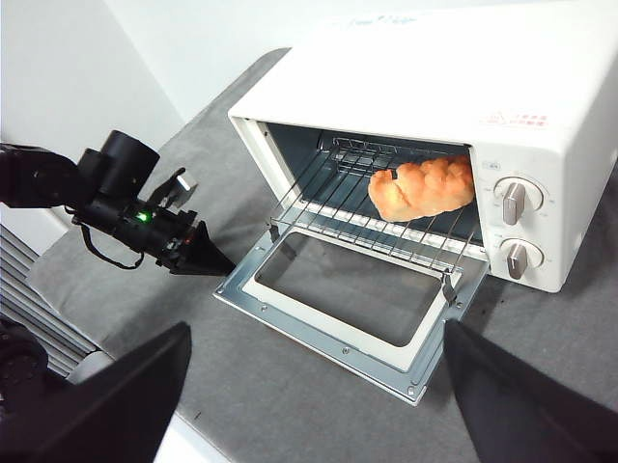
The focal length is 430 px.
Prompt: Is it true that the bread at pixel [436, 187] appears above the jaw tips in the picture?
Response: yes

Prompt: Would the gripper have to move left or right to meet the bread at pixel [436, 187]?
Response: right

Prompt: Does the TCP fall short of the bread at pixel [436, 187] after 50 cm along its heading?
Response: no

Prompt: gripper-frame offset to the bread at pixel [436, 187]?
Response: right 11.8 cm, then down 4.4 cm, then forward 31.1 cm

